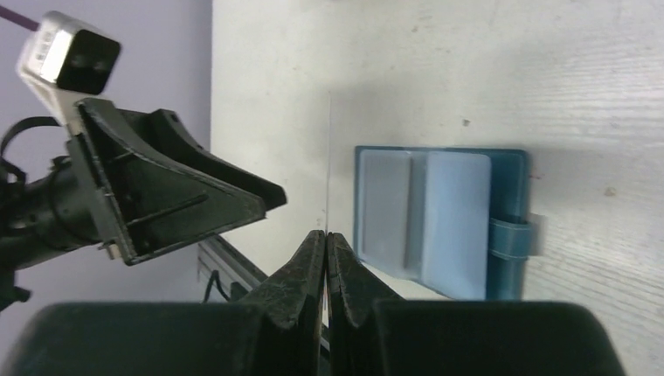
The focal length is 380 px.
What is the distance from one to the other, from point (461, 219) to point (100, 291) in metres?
0.679

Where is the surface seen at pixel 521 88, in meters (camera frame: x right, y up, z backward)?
(0.111, 0.058, -0.222)

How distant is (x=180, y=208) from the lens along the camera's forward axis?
0.752 feet

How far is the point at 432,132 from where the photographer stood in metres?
0.276

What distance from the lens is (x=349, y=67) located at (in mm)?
352

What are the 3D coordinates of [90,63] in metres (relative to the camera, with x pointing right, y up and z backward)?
(-0.162, 0.083, -0.253)

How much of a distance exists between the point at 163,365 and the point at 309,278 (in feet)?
0.212

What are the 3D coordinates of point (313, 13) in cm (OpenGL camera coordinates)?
(-1.9, 18.2, -39.7)

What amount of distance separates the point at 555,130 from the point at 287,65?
1.036 feet

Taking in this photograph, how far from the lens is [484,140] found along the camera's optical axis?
24.3 cm

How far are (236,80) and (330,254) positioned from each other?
20.32 inches

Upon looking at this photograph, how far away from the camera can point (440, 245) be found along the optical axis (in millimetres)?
257

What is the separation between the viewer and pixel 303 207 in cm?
43.1

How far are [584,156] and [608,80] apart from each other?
1.49 inches

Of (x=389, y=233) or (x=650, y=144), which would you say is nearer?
(x=650, y=144)

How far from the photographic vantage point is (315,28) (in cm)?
39.4

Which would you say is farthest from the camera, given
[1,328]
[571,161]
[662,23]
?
[1,328]

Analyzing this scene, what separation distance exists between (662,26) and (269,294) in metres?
0.207

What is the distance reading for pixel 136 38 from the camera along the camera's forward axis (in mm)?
631

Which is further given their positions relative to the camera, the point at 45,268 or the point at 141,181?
the point at 45,268

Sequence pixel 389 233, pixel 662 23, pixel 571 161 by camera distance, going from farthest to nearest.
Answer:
pixel 389 233
pixel 571 161
pixel 662 23

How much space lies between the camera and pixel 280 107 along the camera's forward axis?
0.464m

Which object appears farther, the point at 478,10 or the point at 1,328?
the point at 1,328
